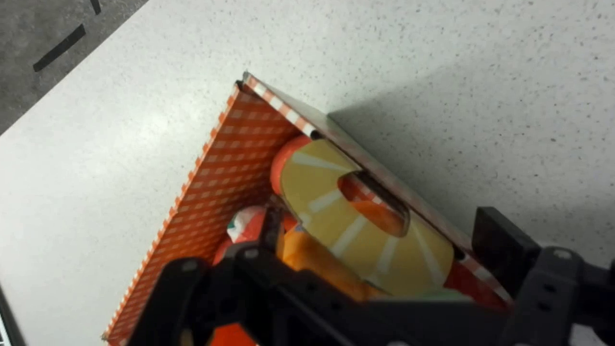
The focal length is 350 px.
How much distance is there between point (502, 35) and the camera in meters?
0.20

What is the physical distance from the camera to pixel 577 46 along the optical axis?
19.0 cm

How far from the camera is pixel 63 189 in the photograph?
1.423ft

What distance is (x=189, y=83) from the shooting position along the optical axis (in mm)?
310

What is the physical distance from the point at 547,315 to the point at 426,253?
64 mm

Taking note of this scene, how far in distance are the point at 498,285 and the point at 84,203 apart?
1.448ft

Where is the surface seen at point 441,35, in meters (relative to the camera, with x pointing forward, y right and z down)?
(0.217, 0.082, -0.086)

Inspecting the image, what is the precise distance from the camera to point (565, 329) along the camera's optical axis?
7.7 centimetres

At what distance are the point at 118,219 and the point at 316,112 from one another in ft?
0.97

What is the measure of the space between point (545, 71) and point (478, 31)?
43mm

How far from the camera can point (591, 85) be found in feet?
0.63

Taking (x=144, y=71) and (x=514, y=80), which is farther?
(x=144, y=71)

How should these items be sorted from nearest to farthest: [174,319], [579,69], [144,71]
[174,319], [579,69], [144,71]

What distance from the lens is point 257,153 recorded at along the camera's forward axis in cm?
21.6

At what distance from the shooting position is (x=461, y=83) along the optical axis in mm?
219

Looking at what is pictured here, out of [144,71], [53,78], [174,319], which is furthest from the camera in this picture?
[53,78]

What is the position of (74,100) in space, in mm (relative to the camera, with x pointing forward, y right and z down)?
(383, -255, -81)

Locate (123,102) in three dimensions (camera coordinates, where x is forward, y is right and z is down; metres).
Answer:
(0.351, -0.184, -0.072)

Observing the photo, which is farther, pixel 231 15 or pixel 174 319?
pixel 231 15

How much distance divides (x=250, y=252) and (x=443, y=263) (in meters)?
0.08

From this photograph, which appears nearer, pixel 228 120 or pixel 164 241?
pixel 228 120

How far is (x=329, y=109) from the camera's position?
26.0cm

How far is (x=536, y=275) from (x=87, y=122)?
0.42 meters
